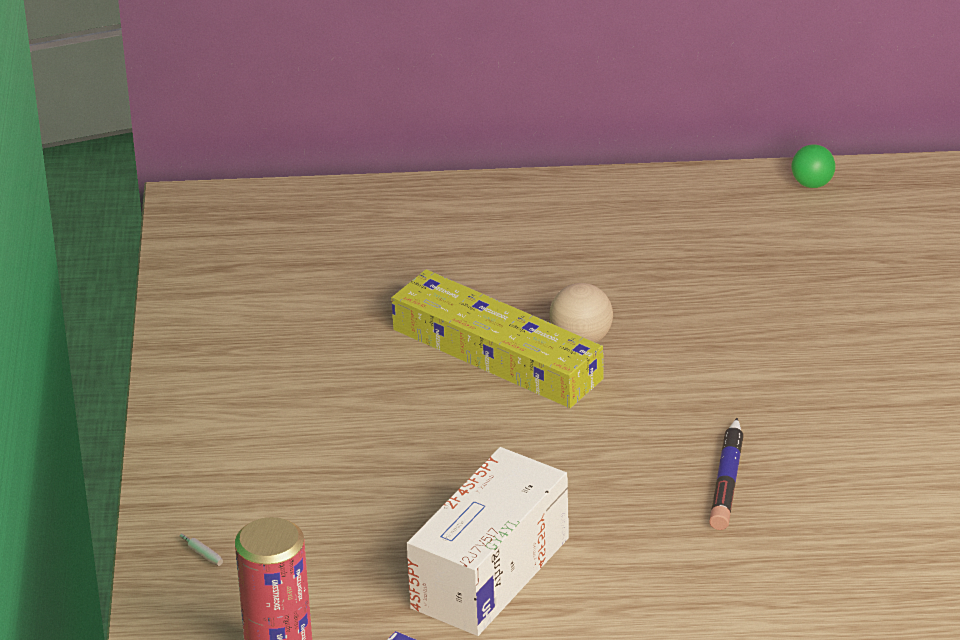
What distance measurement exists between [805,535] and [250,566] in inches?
18.91

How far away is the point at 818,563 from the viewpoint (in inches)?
121.10

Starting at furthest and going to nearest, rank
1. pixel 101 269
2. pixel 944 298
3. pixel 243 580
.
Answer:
1. pixel 101 269
2. pixel 944 298
3. pixel 243 580

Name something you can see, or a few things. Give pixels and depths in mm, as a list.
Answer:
- box (498, 338): 3260 mm
- plug (203, 550): 3100 mm

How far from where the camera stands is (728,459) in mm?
3157

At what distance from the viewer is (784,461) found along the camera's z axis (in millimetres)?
3177

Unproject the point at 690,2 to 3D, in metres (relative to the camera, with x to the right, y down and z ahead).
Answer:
(0.190, -0.287, 3.457)

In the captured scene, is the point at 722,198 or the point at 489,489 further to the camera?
the point at 722,198

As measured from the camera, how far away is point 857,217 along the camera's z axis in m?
3.442

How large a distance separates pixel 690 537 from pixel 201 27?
70.8 centimetres

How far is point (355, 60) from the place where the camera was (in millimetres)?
3489

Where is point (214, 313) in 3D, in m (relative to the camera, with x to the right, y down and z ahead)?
(-0.233, -0.006, 3.361)

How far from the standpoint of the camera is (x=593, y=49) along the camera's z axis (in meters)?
3.487

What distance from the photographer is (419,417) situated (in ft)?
10.625

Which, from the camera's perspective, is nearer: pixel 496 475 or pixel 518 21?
pixel 496 475

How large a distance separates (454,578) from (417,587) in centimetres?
4.5

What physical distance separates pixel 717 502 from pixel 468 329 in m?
0.292

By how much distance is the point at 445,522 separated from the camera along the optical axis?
302.2 centimetres
